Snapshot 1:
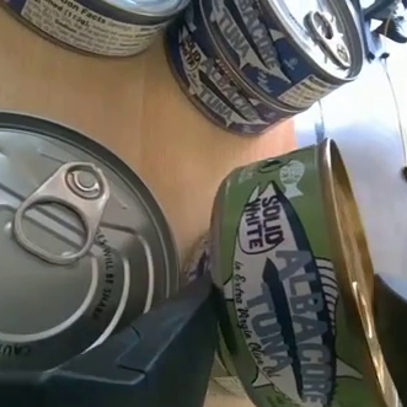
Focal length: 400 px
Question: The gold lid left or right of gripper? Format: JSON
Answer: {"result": "right"}

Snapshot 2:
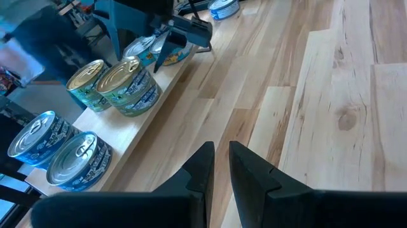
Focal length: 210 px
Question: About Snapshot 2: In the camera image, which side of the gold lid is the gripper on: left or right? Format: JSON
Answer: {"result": "right"}

